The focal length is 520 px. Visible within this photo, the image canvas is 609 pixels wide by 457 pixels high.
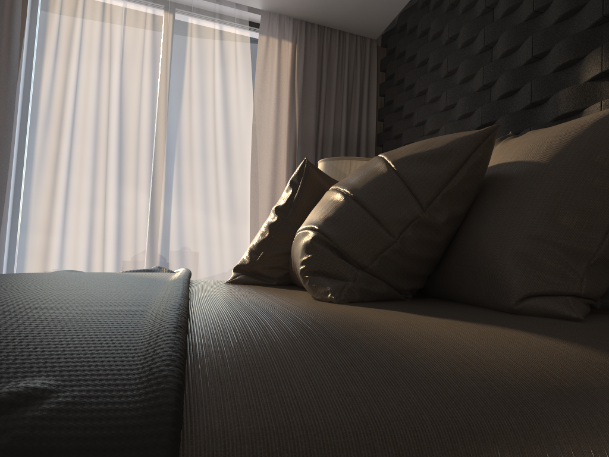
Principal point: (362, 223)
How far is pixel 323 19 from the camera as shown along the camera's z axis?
3.95 metres

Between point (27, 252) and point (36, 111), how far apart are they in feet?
2.83

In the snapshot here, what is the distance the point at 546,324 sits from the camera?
865 millimetres

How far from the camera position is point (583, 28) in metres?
1.95

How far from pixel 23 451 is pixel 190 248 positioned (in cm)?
332

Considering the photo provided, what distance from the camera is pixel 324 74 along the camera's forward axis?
4.04m

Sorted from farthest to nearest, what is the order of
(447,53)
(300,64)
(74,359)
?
(300,64)
(447,53)
(74,359)

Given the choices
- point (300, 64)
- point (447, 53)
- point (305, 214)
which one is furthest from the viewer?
point (300, 64)

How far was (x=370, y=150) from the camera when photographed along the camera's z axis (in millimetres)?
4178

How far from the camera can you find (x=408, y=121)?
11.7ft

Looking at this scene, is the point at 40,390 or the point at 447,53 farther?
the point at 447,53

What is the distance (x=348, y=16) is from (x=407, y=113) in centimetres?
96

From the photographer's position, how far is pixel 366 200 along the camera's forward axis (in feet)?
3.84

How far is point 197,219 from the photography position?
3.63m

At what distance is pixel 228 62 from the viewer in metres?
3.73

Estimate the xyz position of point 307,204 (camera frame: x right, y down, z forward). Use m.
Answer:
(-0.16, -0.06, 1.52)

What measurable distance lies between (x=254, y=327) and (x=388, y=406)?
258 millimetres

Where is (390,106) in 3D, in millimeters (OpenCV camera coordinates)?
(216, -881, 3959)

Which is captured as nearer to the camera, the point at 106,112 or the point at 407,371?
the point at 407,371

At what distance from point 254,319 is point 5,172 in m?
3.04

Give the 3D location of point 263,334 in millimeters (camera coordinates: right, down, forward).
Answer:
(-127, 143, 677)

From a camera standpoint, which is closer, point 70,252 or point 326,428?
point 326,428

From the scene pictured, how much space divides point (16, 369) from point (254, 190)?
11.1 feet
